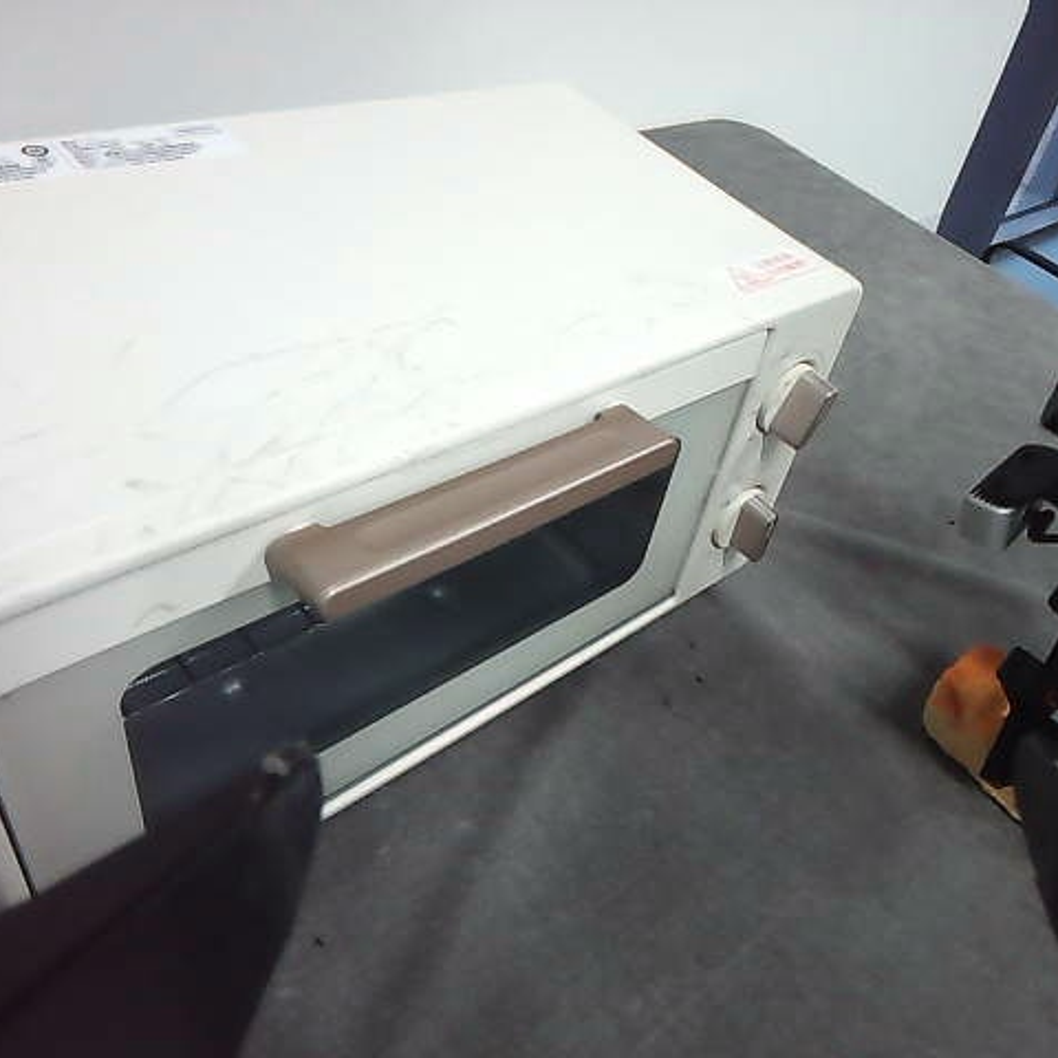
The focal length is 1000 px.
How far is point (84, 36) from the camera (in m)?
0.616
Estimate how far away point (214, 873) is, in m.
0.095
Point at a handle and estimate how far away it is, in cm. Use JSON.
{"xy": [466, 508], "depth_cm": 29.8}
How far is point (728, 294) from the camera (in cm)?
40.5
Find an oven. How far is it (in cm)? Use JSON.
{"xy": [347, 333], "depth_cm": 32.4}
